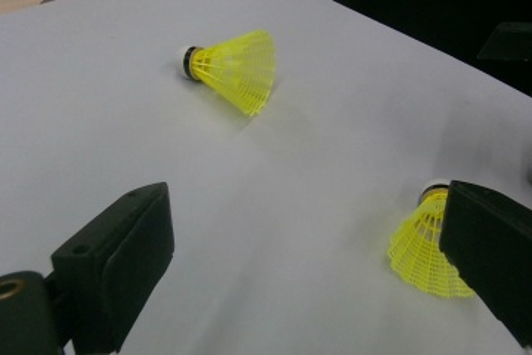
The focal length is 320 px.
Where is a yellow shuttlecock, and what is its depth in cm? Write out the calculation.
Location: (232, 65)
Edge pixels: (214, 89), (249, 33)
Apparent size = √((249 - 214)² + (89 - 33)²) = 66 px
Actual size ≈ 5.0 cm
Depth = focal length × actual size / apparent size = 320 × 5.0 / 66 = 24.2 cm
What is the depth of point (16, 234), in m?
0.174
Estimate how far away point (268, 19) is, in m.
0.369
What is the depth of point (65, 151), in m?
0.211
